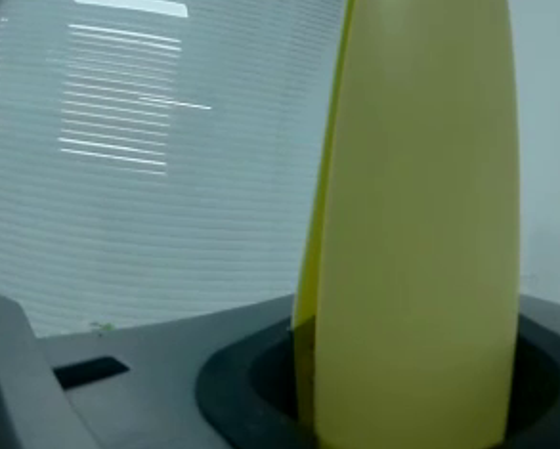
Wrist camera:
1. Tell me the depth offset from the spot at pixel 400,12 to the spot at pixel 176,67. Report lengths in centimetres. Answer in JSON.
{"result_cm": 65.1}
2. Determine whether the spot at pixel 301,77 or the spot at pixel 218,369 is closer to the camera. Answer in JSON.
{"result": "spot at pixel 218,369"}
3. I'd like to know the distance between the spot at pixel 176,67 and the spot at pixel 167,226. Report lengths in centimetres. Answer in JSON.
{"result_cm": 38.0}
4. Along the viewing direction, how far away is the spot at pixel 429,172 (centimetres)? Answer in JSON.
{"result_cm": 6.3}
